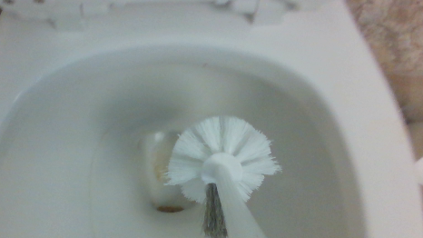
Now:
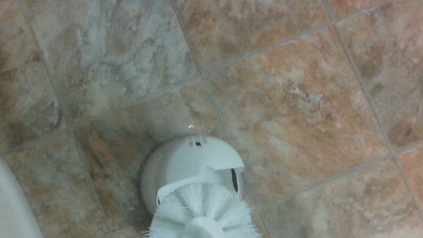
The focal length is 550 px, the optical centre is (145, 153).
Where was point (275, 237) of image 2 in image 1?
out of view
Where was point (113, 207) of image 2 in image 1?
hidden
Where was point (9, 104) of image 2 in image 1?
hidden
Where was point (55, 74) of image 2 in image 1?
hidden
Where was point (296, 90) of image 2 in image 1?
out of view
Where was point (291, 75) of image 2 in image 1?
out of view
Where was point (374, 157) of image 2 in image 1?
out of view
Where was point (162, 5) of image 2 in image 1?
out of view
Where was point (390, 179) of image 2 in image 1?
out of view
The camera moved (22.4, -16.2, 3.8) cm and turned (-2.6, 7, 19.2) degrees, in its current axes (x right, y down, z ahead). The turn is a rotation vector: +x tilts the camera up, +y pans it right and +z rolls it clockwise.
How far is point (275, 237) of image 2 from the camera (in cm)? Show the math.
In image 1: out of view, so can't triangulate
Estimated depth ≈ 73.2 cm
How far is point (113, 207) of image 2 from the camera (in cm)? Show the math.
In image 1: hidden, so can't triangulate
Estimated depth ≈ 73.4 cm
